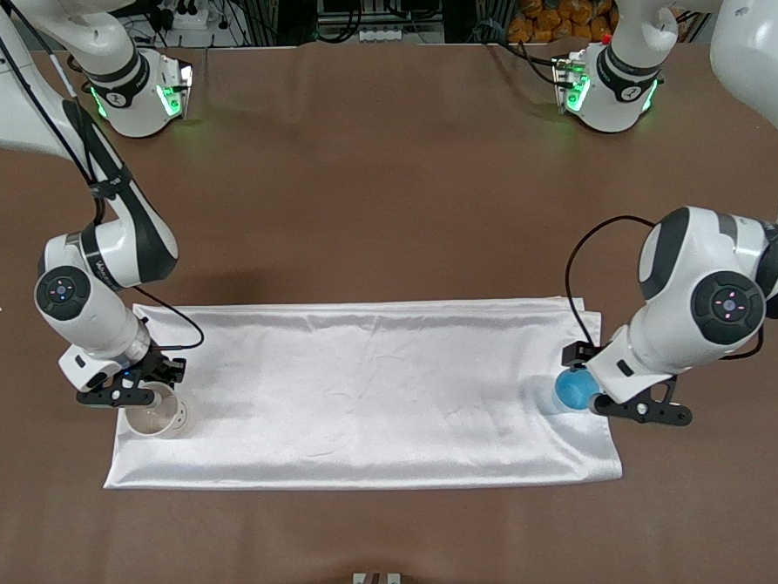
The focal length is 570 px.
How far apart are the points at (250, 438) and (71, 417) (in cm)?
34.1
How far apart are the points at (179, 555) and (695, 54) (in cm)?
151.5
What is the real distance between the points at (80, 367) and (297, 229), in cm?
51.6
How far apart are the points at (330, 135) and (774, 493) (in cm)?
108.5
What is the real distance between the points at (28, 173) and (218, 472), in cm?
79.2
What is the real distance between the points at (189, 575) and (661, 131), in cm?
128.8
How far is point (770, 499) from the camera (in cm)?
99.1
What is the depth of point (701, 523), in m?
0.979
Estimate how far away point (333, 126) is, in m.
1.261
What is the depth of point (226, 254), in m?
1.177
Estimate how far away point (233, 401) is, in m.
1.067
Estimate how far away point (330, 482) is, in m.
1.003
